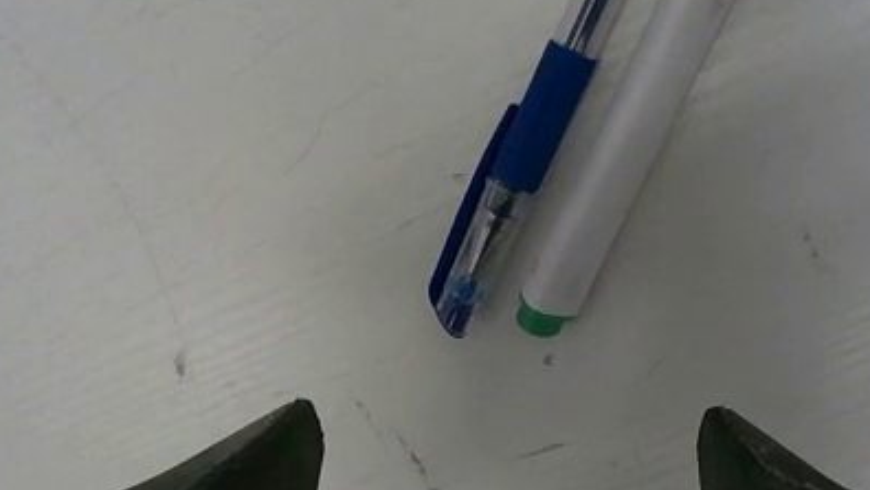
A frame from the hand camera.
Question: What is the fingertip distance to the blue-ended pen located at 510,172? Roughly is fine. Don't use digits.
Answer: fifty-six millimetres

